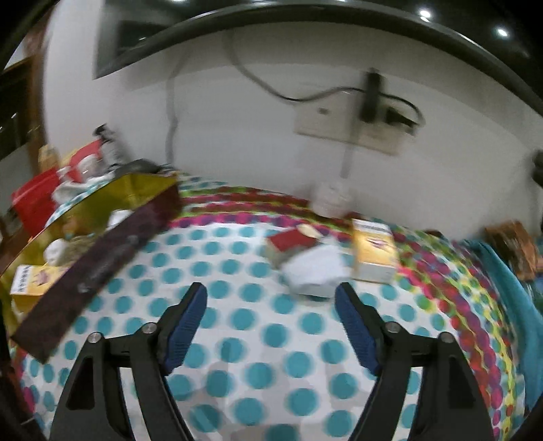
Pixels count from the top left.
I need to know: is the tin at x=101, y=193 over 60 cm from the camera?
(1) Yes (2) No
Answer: 2
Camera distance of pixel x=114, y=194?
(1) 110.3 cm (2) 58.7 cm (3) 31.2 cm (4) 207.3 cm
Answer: 3
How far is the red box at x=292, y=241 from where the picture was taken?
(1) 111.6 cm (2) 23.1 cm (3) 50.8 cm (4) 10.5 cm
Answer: 2
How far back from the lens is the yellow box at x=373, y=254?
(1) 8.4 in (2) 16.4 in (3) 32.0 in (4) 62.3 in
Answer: 1
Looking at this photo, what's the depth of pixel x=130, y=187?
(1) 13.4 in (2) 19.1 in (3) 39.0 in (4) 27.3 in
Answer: 1
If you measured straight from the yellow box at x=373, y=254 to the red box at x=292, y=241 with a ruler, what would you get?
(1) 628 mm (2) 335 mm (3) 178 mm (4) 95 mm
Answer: 4
